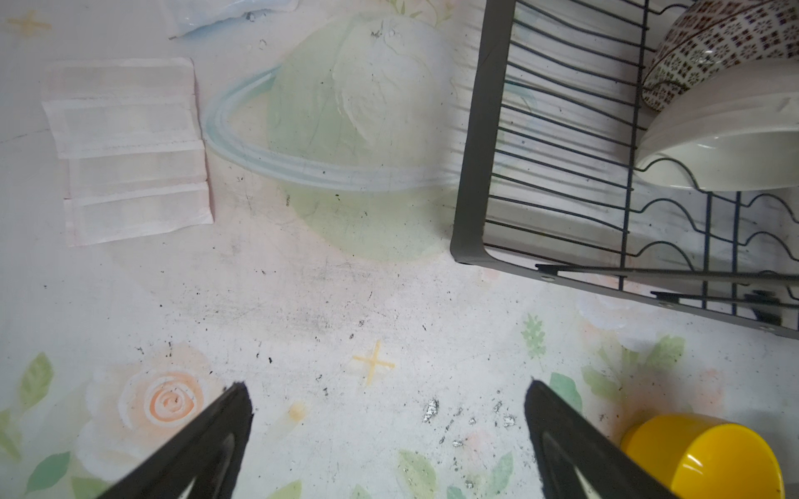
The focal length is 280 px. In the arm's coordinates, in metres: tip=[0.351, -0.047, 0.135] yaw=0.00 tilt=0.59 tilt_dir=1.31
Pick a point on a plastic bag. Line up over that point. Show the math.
Plastic bag: at (187, 18)
Spot straight below the gripper: (359, 328)
Gap right in the picture ~ -0.126 m
Gap up in the picture ~ 0.213 m
Picture right, in the arm's axes = (cos(yaw), sin(yaw)) = (cos(0.00), sin(0.00)) = (1.000, 0.000)
Picture up, in the arm's axes = (-sin(yaw), cos(yaw)) = (0.000, 1.000)
Move = gap right * picture right + gap up * picture up = -0.126 * (1.000, 0.000) + 0.213 * (0.000, 1.000) = (-0.126, 0.213) m
New position = tip + move = (0.351, -0.047) + (-0.126, 0.213) = (0.225, 0.166) m
Length of the move = sqrt((-0.126)**2 + 0.213**2) = 0.247 m
Lined up before moving (within 0.02 m)? 0.247 >= 0.02, so no
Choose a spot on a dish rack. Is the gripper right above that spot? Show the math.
Dish rack: at (559, 217)
Spot straight below the gripper: (359, 328)
Gap right in the picture ~ 0.178 m
Gap up in the picture ~ 0.085 m
Picture right, in the arm's axes = (cos(yaw), sin(yaw)) = (cos(0.00), sin(0.00)) = (1.000, 0.000)
Picture up, in the arm's axes = (-sin(yaw), cos(yaw)) = (0.000, 1.000)
Move = gap right * picture right + gap up * picture up = 0.178 * (1.000, 0.000) + 0.085 * (0.000, 1.000) = (0.178, 0.085) m
New position = tip + move = (0.351, -0.047) + (0.178, 0.085) = (0.529, 0.038) m
Length of the move = sqrt(0.178**2 + 0.085**2) = 0.197 m
Lined up (within 0.02 m)? 0.197 >= 0.02, so no
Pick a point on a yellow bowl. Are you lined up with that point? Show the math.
Yellow bowl: at (667, 445)
Spot straight below the gripper: (359, 328)
Gap right in the picture ~ 0.225 m
Gap up in the picture ~ -0.080 m
Picture right, in the arm's axes = (cos(yaw), sin(yaw)) = (cos(0.00), sin(0.00)) = (1.000, 0.000)
Picture up, in the arm's axes = (-sin(yaw), cos(yaw)) = (0.000, 1.000)
Move = gap right * picture right + gap up * picture up = 0.225 * (1.000, 0.000) + (-0.080) * (0.000, 1.000) = (0.225, -0.080) m
New position = tip + move = (0.351, -0.047) + (0.225, -0.080) = (0.576, -0.127) m
Length of the move = sqrt(0.225**2 + (-0.080)**2) = 0.239 m
Lined up (within 0.02 m)? 0.239 >= 0.02, so no
